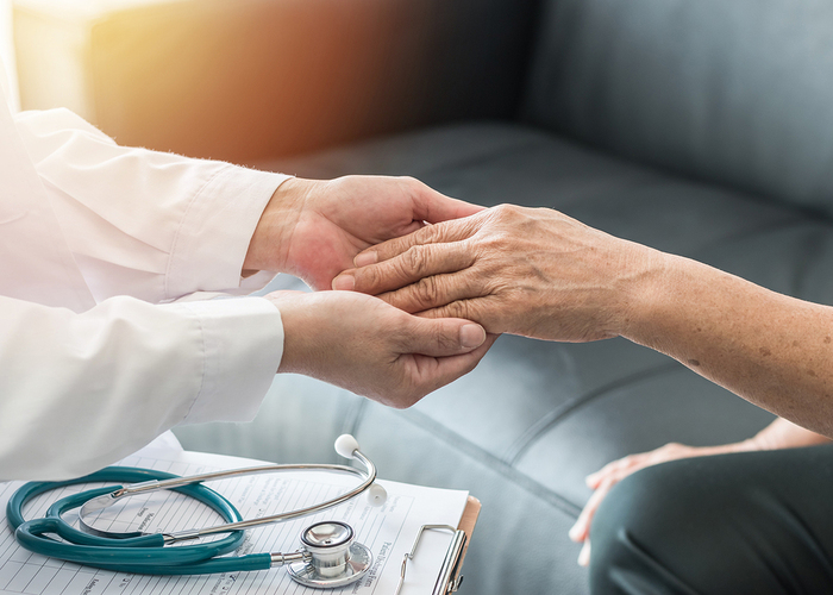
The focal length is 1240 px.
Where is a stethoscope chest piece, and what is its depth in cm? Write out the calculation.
Position in the image: (331, 557)
Edge pixels: (287, 569), (367, 547)
Size in the image = sqrt((367 - 287)^2 + (569 - 547)^2) = 83 px
Real size ≈ 4.6 cm
Distance = focal length * real size / size in the image = 1240 * 4.6 / 83 = 68.7 cm
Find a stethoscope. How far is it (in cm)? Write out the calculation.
Position in the image: (152, 552)
Edge pixels: (10, 524), (381, 502)
Size in the image = sqrt((381 - 10)^2 + (524 - 502)^2) = 372 px
Real size ≈ 20.6 cm
Distance = focal length * real size / size in the image = 1240 * 20.6 / 372 = 68.7 cm
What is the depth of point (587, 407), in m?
0.984
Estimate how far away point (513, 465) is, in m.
0.966
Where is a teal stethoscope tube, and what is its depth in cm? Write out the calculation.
Position in the image: (132, 543)
Edge pixels: (6, 514), (270, 557)
Size in the image = sqrt((270 - 6)^2 + (557 - 514)^2) = 267 px
Real size ≈ 14.7 cm
Distance = focal length * real size / size in the image = 1240 * 14.7 / 267 = 68.3 cm
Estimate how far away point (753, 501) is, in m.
0.829
